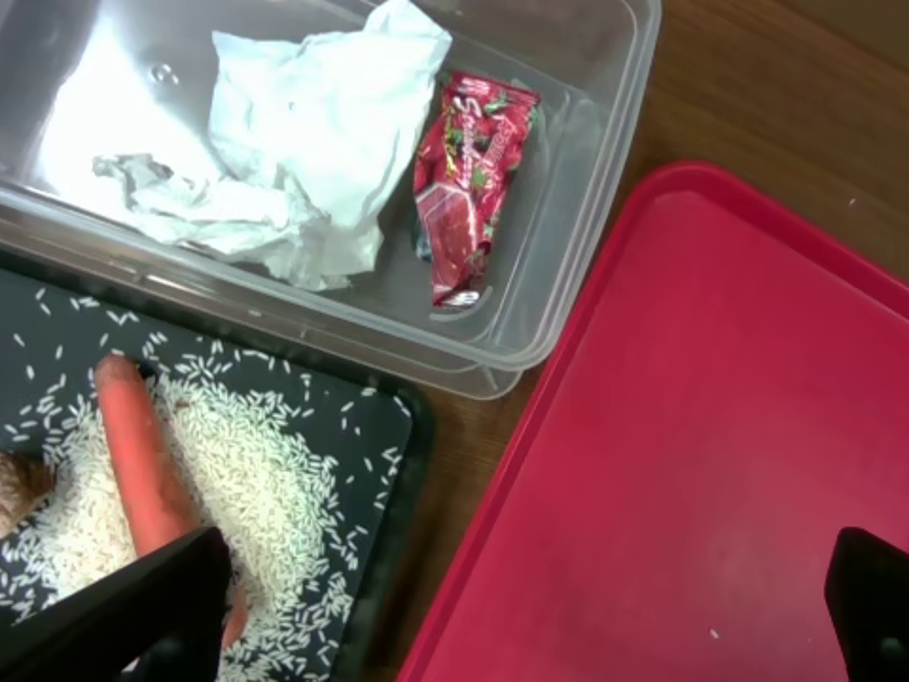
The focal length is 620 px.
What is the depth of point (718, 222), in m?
0.380
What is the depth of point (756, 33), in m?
0.398
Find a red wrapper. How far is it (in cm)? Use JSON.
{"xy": [468, 154], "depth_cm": 32.6}
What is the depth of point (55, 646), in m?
0.062
